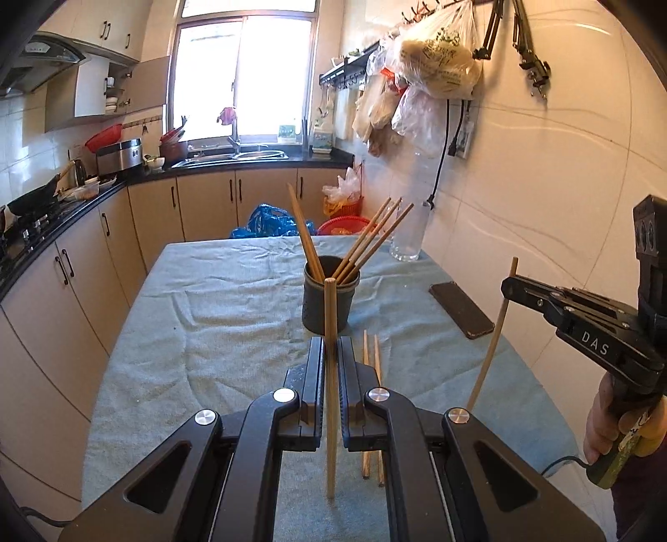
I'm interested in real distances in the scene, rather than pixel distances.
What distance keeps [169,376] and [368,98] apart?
1308mm

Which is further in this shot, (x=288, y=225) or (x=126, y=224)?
(x=126, y=224)

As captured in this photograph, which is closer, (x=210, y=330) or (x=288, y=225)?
(x=210, y=330)

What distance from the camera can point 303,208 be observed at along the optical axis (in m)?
1.552

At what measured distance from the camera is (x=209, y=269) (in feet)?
1.691

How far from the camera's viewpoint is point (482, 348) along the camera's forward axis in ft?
1.290

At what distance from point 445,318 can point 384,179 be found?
0.858 metres

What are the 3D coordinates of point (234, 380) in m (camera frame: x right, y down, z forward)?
(-0.130, 0.137, 0.307)

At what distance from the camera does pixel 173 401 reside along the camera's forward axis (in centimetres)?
25.6

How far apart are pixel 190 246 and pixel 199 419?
2.081ft

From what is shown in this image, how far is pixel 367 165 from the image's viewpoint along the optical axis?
1.276 metres

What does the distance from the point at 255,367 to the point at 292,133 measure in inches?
75.35

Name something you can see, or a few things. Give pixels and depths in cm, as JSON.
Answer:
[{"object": "dark cup", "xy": [314, 304], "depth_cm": 37.0}, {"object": "grey-green cloth", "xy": [217, 317], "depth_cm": 40.0}]

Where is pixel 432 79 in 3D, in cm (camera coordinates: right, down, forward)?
(26.7, -52.6, 49.1)

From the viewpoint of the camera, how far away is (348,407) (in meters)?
0.076

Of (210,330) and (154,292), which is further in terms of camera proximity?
(154,292)

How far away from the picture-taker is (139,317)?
1.190 ft

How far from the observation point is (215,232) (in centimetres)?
147.2
